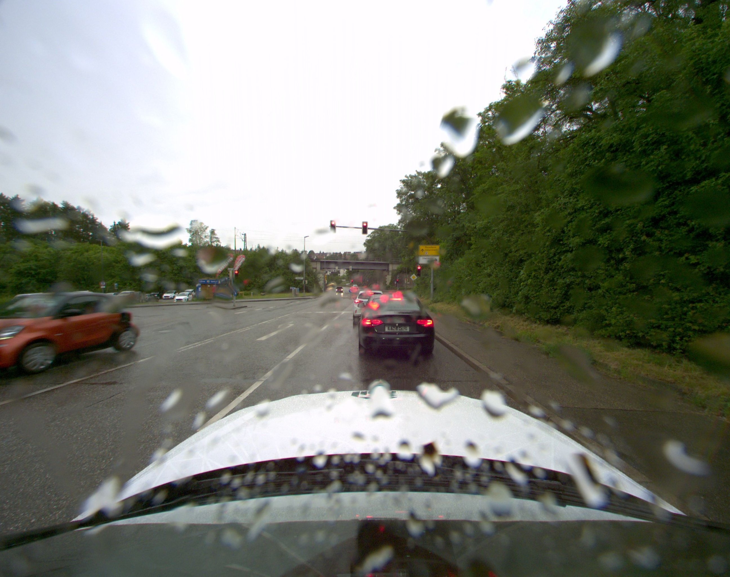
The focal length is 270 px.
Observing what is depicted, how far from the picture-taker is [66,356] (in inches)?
228

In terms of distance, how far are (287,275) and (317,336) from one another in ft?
187

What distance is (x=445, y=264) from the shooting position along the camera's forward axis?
77.4 feet

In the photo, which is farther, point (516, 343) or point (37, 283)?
point (37, 283)

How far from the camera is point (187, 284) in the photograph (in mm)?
55255

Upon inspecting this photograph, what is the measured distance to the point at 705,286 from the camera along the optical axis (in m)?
4.29

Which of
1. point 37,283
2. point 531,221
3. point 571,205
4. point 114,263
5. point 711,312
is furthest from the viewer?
point 114,263

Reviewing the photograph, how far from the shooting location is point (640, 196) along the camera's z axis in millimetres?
5871

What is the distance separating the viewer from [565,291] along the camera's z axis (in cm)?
759

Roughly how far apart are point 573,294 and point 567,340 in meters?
1.33

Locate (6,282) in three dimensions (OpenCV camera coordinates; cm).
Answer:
(-6343, -74, 4762)

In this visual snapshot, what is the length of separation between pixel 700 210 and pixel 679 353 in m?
2.44

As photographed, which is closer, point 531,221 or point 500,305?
point 531,221

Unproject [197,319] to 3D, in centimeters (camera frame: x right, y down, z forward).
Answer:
(-908, 171, 1439)

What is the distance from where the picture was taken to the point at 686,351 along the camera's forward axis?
4.61 m

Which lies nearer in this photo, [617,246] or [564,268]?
[617,246]

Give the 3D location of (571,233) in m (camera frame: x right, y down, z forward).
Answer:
(5.37, -1.39, 7.30)

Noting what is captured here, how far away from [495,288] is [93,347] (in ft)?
42.3

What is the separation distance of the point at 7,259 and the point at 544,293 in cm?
9152

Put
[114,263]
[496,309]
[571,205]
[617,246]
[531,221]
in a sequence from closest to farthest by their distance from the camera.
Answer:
[617,246] < [571,205] < [531,221] < [496,309] < [114,263]

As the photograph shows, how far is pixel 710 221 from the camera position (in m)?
4.31

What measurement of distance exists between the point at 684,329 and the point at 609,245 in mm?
2300

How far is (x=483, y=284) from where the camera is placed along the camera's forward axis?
40.7ft
